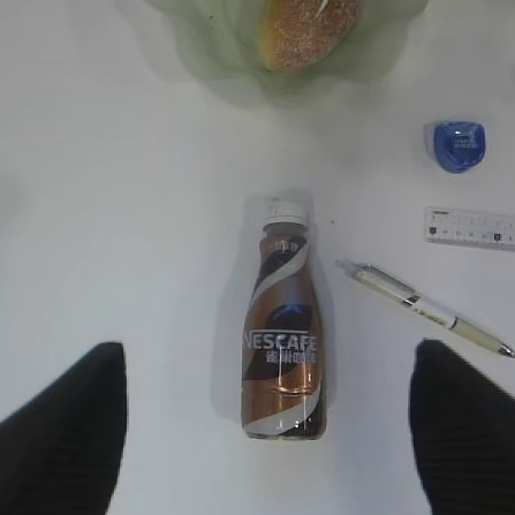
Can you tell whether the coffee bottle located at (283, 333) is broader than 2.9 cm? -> yes
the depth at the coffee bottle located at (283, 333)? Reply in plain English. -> The coffee bottle located at (283, 333) appears at a camera distance of 0.375 m.
